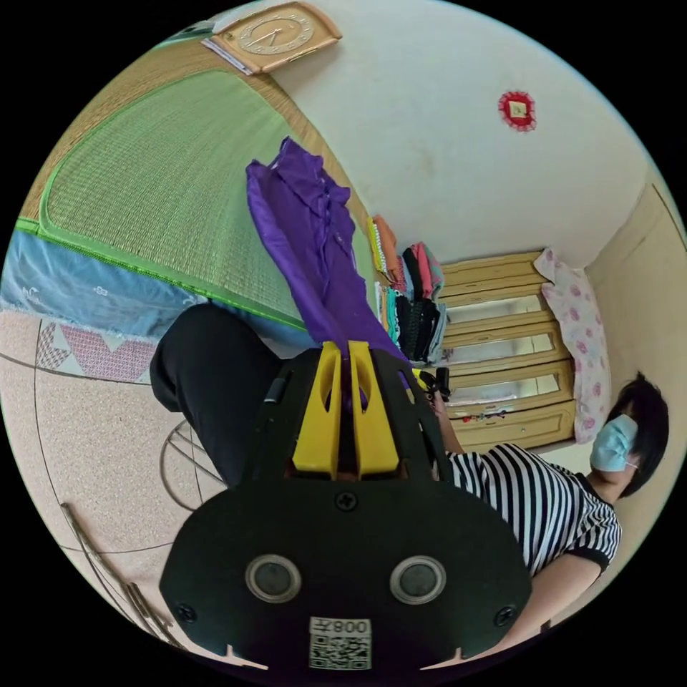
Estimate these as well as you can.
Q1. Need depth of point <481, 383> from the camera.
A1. From where the picture was taken, point <481, 383> is about 148 centimeters away.

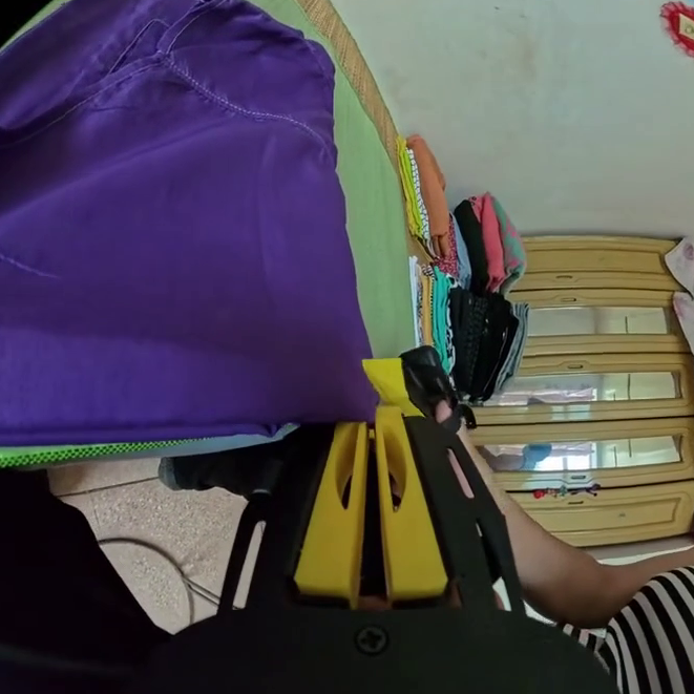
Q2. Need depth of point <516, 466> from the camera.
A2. From where the picture was taken, point <516, 466> is about 135 centimeters away.

